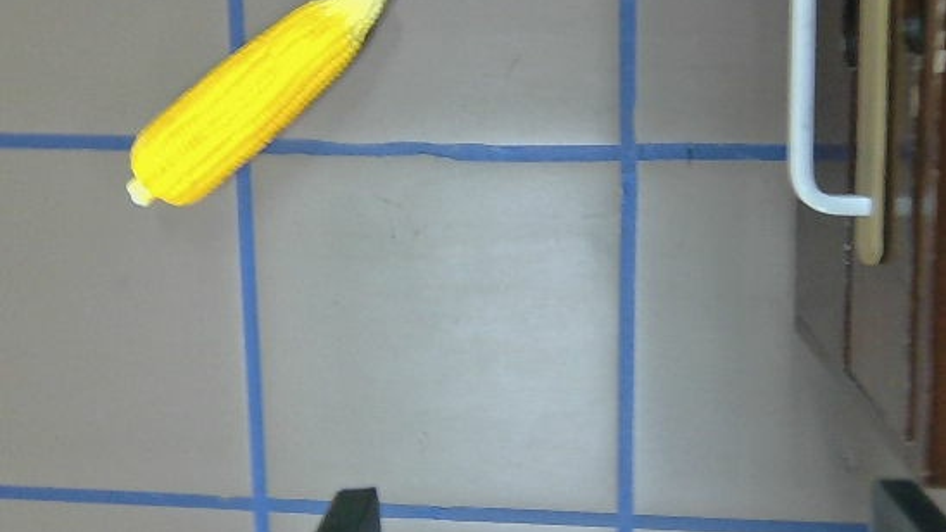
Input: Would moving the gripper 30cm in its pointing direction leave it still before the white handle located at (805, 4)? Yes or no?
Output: No.
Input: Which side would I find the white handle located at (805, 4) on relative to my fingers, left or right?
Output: Right.
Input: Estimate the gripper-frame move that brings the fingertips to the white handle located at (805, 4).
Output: Right: 8.6cm, up: 12.2cm, forward: 17.7cm.
